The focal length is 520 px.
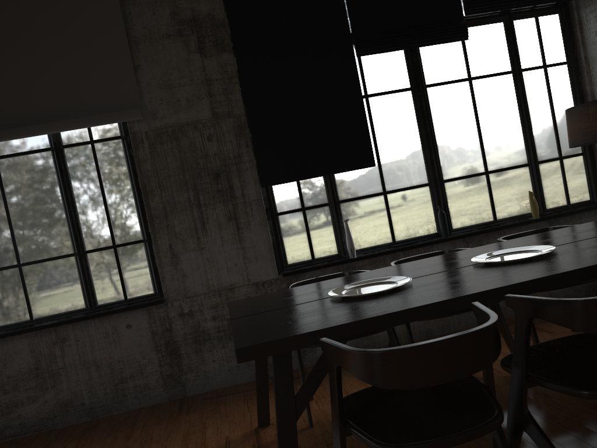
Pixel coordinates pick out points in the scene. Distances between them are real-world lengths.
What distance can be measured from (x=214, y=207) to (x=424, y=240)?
2246 mm

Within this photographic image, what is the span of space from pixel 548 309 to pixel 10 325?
4.72 meters

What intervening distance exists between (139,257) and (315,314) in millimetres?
2861

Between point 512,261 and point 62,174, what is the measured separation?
4.07 metres

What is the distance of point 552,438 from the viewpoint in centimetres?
297

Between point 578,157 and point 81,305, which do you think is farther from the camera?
point 578,157

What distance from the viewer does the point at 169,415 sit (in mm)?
4680

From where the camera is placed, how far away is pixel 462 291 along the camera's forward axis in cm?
262

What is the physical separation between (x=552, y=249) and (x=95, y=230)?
401cm

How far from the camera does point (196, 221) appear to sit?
5.09 m

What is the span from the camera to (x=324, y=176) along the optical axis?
5.39 metres

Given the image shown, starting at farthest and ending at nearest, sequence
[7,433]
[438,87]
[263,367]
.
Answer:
[438,87]
[7,433]
[263,367]

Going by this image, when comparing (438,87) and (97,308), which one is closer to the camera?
(97,308)

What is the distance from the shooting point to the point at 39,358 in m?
4.89

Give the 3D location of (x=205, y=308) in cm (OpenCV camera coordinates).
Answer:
(-92, 68, 512)

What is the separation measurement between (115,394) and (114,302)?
0.89 metres

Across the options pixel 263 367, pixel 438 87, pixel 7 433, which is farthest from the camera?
pixel 438 87

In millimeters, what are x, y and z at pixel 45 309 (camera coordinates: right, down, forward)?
(-2443, 663, 4984)

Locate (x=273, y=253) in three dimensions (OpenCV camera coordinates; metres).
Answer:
(-0.26, 0.13, 5.33)

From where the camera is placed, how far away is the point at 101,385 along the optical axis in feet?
16.3

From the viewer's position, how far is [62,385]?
4.92m

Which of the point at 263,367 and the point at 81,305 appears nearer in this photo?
the point at 263,367

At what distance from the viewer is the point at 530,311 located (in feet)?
7.54
